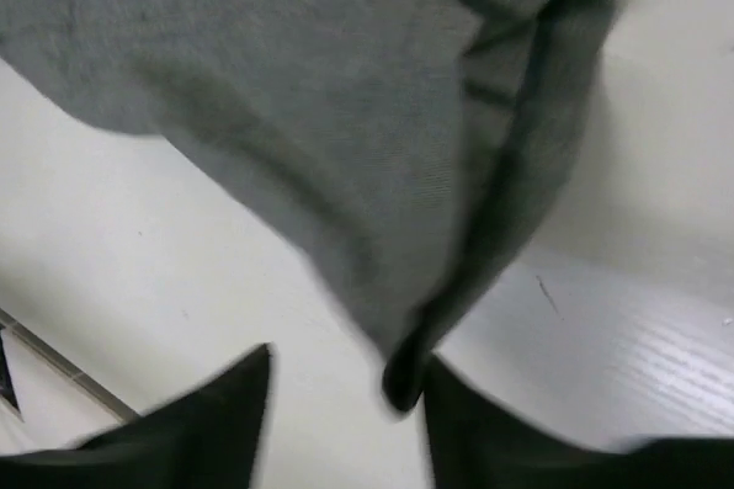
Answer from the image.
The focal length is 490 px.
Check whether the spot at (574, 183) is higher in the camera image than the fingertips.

Yes.

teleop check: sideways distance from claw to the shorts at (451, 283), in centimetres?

Around 4.1cm right.

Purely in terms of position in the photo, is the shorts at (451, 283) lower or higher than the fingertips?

In the photo, the shorts at (451, 283) appears higher than the fingertips.

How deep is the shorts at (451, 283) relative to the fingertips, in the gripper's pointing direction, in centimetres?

About 4.6cm, forward only.

